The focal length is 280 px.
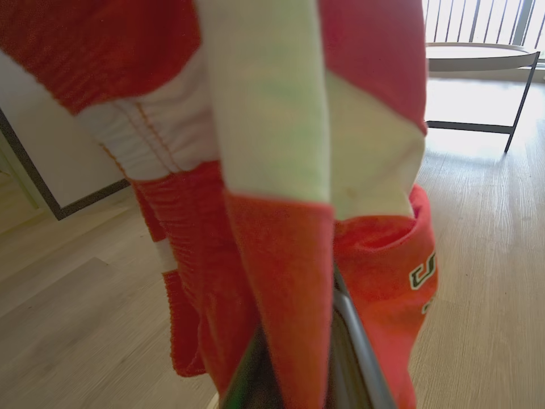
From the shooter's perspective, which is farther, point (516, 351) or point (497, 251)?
point (497, 251)

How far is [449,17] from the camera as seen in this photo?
2.57m

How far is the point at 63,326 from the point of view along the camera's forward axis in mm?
788

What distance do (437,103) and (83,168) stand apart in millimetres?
2211

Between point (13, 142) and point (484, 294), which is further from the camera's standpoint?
point (13, 142)

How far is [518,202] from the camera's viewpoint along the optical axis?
0.90 metres

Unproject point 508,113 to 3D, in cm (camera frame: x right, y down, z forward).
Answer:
(152.0, -58.7, 160.3)

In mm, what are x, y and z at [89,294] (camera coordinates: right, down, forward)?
(-530, 263, 877)

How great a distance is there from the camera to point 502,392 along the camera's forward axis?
18.19 inches

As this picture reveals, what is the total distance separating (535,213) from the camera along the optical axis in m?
0.84

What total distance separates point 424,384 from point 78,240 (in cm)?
121.6

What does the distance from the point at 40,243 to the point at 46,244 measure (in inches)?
1.59

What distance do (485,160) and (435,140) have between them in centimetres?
31.1

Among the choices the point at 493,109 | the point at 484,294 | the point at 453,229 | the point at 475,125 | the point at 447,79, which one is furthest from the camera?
the point at 447,79

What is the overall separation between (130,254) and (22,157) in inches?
23.72

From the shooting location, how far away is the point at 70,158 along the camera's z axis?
4.178 ft

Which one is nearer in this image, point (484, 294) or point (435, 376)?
point (435, 376)

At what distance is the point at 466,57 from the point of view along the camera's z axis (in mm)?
906

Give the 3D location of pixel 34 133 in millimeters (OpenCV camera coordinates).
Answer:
(-903, -271, 1156)

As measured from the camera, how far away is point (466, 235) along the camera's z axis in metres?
0.81

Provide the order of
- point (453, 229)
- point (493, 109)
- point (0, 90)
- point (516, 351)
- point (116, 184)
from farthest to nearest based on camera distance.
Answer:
1. point (493, 109)
2. point (116, 184)
3. point (0, 90)
4. point (453, 229)
5. point (516, 351)

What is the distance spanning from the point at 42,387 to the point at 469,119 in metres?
2.18

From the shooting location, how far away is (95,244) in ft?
3.59
